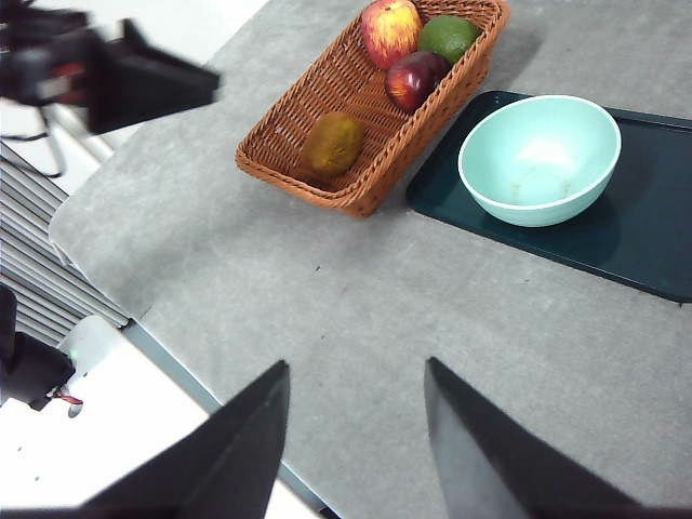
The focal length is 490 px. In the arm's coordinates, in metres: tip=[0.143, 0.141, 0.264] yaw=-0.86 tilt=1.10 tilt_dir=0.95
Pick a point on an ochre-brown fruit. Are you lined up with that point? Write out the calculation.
Ochre-brown fruit: at (332, 143)
Going straight down, the gripper lands: below the picture
Gap right in the picture ≈ -0.104 m
Gap up in the picture ≈ 0.345 m
Picture right, in the arm's axes = (cos(yaw), sin(yaw)) = (cos(-0.86), sin(-0.86)) = (0.652, -0.758)
Picture up, in the arm's axes = (-sin(yaw), cos(yaw)) = (0.758, 0.652)
Move = gap right · picture right + gap up · picture up = -0.104 · (0.652, -0.758) + 0.345 · (0.758, 0.652) = (0.194, 0.304) m
Target = tip + move = (0.143, 0.141) + (0.194, 0.304) = (0.337, 0.445) m
Distance to move = √(0.194² + 0.304²) = 0.361 m
Lined up (within 0.02 m)? 0.361 ≥ 0.02, so no
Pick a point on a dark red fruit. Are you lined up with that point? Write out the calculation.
Dark red fruit: at (414, 79)
Going straight down, the gripper lands: below the picture
Gap right in the picture ≈ -0.012 m
Gap up in the picture ≈ 0.391 m
Picture right, in the arm's axes = (cos(yaw), sin(yaw)) = (cos(-0.86), sin(-0.86)) = (0.652, -0.758)
Picture up, in the arm's axes = (-sin(yaw), cos(yaw)) = (0.758, 0.652)
Move = gap right · picture right + gap up · picture up = -0.012 · (0.652, -0.758) + 0.391 · (0.758, 0.652) = (0.289, 0.264) m
Target = tip + move = (0.143, 0.141) + (0.289, 0.264) = (0.432, 0.405) m
Distance to move = √(0.289² + 0.264²) = 0.391 m
Lined up (within 0.02 m)? 0.391 ≥ 0.02, so no
